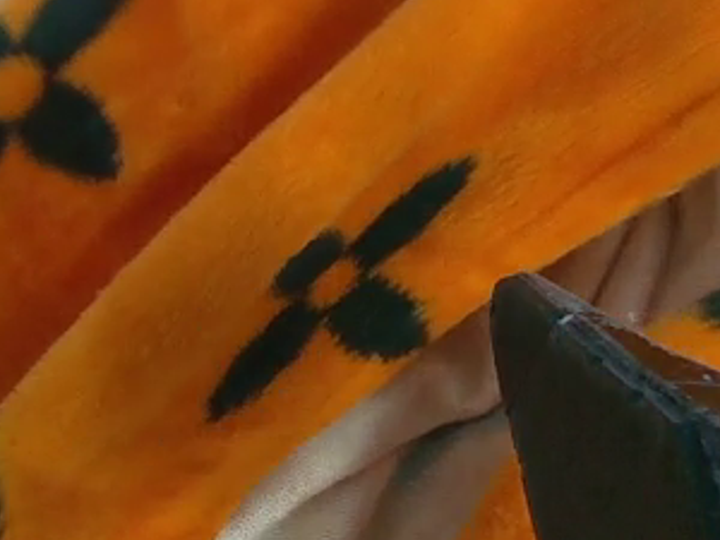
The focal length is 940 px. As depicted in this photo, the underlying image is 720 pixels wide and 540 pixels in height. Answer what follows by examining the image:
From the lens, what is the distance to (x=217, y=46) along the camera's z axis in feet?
0.522

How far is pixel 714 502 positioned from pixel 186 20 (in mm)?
110

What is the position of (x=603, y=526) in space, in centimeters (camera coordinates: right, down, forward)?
(2.7, 2.9, 11.5)

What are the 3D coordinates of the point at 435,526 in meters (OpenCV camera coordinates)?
(0.015, 0.054, 0.210)

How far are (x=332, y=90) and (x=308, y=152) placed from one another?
0.035 feet

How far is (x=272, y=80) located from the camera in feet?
0.535

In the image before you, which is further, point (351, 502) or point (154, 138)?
point (351, 502)

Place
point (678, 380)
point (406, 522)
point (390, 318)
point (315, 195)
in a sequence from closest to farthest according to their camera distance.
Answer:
point (678, 380) < point (315, 195) < point (390, 318) < point (406, 522)

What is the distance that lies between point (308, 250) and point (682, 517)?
81 mm

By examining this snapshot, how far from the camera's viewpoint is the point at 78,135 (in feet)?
0.520

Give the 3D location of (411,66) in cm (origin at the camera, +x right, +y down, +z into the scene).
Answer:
(0.8, -3.3, 15.1)

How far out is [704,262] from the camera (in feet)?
0.572

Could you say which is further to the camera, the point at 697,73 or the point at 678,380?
the point at 697,73

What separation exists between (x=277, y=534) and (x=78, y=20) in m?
0.111

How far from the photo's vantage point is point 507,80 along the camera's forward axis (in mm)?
159

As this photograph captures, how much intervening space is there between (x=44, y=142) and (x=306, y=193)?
0.155ft

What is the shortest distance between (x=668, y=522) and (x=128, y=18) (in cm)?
11.2

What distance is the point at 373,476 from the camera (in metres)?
0.210

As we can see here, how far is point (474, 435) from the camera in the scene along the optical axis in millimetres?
222

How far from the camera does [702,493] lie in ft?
0.303

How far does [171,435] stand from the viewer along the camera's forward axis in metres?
0.171

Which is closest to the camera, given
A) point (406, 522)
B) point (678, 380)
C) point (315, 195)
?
point (678, 380)

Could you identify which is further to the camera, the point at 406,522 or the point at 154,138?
the point at 406,522
